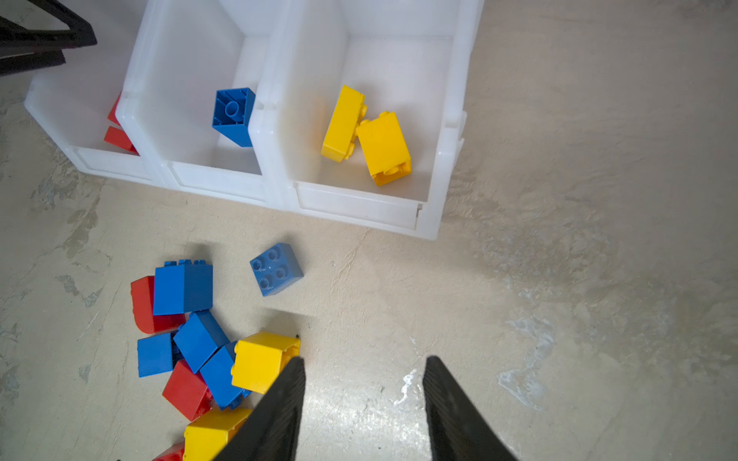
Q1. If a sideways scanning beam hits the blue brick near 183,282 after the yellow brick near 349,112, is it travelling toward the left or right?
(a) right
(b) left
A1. b

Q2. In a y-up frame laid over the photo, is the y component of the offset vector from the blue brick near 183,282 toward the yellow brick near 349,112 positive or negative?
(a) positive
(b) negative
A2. a

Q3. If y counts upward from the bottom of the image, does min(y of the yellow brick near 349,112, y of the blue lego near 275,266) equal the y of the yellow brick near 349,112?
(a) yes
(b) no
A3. b

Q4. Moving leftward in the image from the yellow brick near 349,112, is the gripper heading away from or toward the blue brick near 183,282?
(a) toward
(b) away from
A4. a

